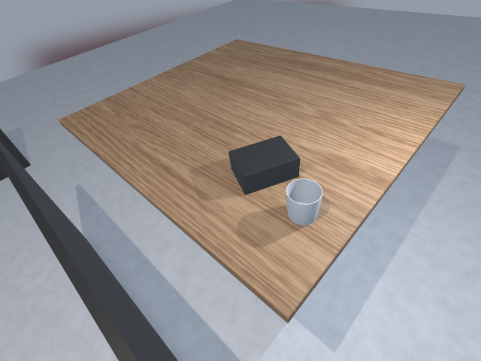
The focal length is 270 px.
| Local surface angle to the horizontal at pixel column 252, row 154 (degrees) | 0° |
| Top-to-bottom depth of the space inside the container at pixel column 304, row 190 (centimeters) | 8 cm |
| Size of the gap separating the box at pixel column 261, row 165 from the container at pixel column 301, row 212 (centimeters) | 8 cm |
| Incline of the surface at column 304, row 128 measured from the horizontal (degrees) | 0° |
